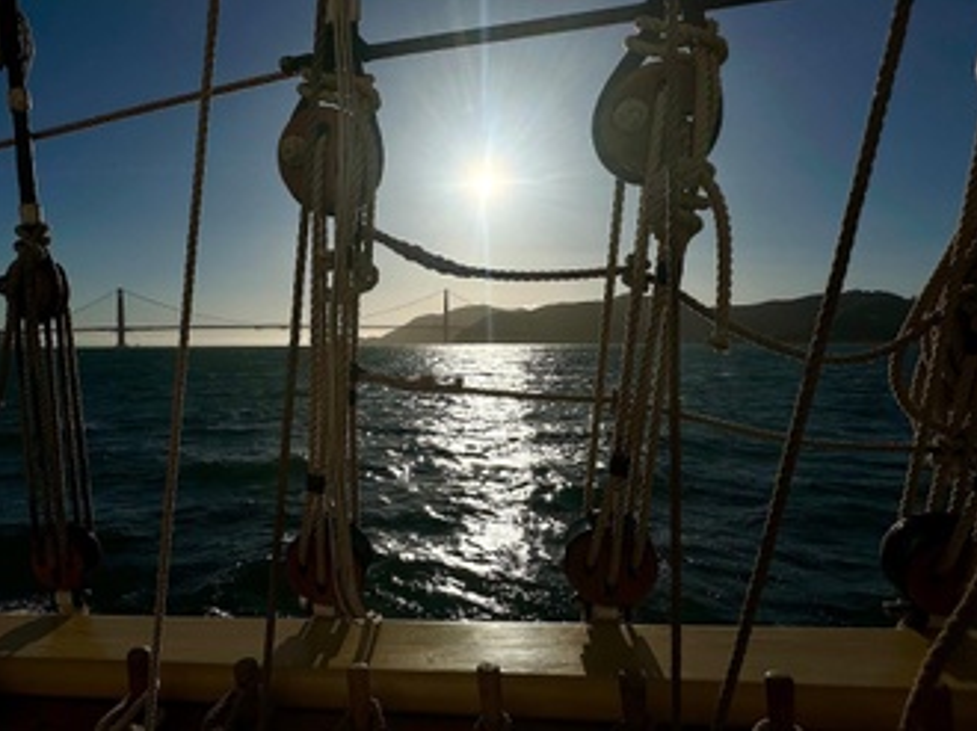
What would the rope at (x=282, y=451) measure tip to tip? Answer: 1.05 m
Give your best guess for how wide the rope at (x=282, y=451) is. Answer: 0.02 m
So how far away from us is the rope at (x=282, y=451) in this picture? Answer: 1.92 m
